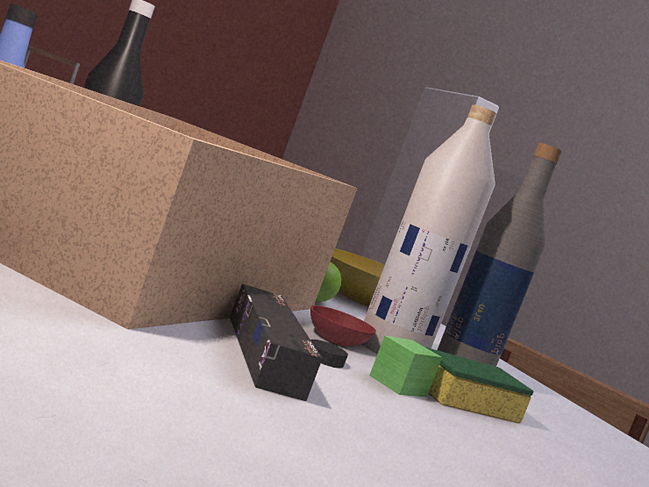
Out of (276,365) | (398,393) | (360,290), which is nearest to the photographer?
(276,365)

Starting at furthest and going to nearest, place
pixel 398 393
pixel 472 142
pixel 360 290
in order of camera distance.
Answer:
pixel 360 290 > pixel 472 142 > pixel 398 393

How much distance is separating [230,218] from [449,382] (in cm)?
27.4

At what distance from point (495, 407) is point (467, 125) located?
0.324 meters

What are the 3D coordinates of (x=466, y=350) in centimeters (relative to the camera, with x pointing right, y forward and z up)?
(17.3, 94.9, -13.1)

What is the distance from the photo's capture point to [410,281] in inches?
35.34

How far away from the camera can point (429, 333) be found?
0.913 m

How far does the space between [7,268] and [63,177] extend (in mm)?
99

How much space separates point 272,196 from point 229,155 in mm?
113

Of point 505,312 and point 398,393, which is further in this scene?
point 505,312

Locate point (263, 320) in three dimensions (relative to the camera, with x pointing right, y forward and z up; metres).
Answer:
(-0.054, 0.689, -0.068)

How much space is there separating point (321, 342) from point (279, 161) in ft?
1.055

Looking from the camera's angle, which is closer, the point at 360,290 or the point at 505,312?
the point at 505,312

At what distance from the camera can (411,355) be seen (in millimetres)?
766

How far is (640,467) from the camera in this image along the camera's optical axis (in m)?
0.837

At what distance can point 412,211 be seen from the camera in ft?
2.982

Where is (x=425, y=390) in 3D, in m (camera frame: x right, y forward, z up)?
(0.103, 0.795, -0.150)

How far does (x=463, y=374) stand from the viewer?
2.585ft

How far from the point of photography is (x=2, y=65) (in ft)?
2.366

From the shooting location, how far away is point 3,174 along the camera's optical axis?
71.6cm

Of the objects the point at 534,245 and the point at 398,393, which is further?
the point at 534,245

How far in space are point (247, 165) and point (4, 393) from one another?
342 millimetres

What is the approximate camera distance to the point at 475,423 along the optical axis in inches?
30.26
